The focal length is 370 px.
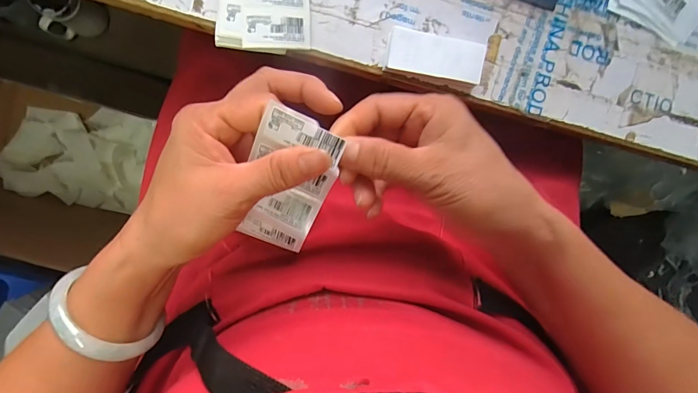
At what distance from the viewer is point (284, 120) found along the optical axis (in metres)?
0.202

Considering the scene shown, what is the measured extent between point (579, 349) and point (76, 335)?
1.065 ft

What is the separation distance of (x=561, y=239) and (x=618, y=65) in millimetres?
209

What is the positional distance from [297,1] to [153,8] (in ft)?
0.366

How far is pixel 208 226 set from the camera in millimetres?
200

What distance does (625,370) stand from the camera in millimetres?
250

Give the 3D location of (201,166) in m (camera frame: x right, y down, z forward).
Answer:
(-0.079, -0.016, 0.201)

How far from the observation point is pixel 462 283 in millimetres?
270

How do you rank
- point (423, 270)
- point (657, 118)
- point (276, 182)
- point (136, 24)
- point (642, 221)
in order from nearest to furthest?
point (276, 182), point (423, 270), point (657, 118), point (642, 221), point (136, 24)

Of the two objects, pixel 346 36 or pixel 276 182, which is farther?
pixel 346 36

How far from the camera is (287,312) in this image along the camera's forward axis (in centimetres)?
25.9

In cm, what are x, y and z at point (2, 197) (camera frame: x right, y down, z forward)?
(-82.9, 0.2, 89.6)

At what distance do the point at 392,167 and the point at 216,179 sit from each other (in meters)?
0.095

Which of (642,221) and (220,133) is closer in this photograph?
(220,133)

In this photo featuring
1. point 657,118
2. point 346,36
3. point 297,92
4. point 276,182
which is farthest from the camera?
point 657,118

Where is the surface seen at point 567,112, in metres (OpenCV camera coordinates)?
(0.191, -0.073, 0.328)

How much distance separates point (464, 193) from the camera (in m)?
0.203

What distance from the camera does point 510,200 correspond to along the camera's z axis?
0.676 feet

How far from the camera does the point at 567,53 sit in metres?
0.324

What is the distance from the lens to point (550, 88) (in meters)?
0.325

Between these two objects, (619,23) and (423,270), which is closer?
(423,270)

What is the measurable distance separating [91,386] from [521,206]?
29.1 cm

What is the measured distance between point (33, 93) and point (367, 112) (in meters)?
1.085
